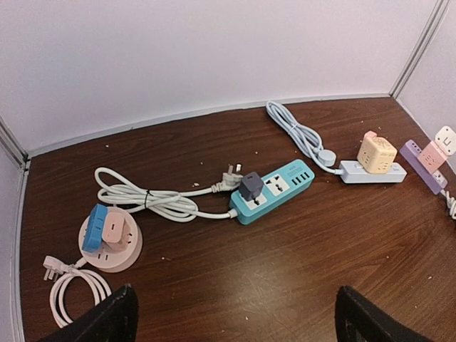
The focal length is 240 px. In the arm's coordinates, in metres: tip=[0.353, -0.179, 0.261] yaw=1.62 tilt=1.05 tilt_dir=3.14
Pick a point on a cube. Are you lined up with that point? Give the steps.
Cube: at (377, 153)
Spot straight below the gripper: (217, 320)
Error right in the picture ≈ 0.282 m
Error up in the picture ≈ 0.260 m
Picture right, in the arm's axes = (cos(yaw), sin(yaw)) = (cos(1.62), sin(1.62)) = (-0.049, 0.999)
Picture up, in the arm's axes = (-sin(yaw), cos(yaw)) = (-0.999, -0.049)
Move = error right * picture right + error up * picture up = 0.282 * (-0.049, 0.999) + 0.260 * (-0.999, -0.049) = (-0.274, 0.269) m
New position = tip + move = (0.353, -0.179) + (-0.274, 0.269) = (0.079, 0.090) m
Length of the move = sqrt((-0.274)^2 + 0.269^2) = 0.384 m
Lined up (within 0.02 m)? 0.384 >= 0.02, so no
